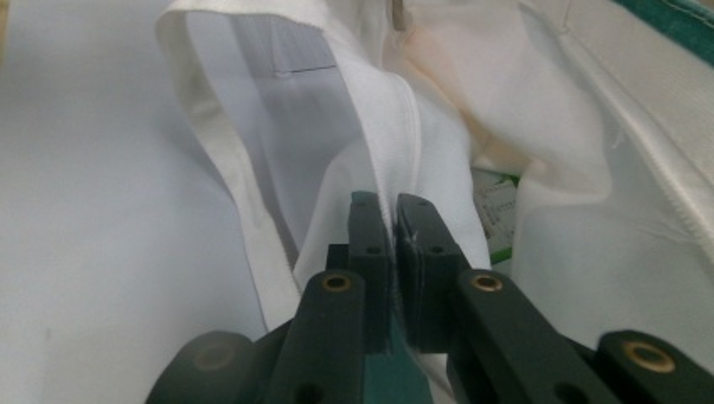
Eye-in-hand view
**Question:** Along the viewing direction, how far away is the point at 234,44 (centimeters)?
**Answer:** Around 33.2 cm.

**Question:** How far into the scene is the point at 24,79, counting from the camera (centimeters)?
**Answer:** Around 27.6 cm.

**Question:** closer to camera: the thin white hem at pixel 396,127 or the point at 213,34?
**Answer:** I'd say the thin white hem at pixel 396,127.

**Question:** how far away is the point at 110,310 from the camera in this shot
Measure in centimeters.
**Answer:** The depth is 19.3 cm.

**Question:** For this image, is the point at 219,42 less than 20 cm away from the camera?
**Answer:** no

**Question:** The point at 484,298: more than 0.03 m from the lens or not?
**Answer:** yes

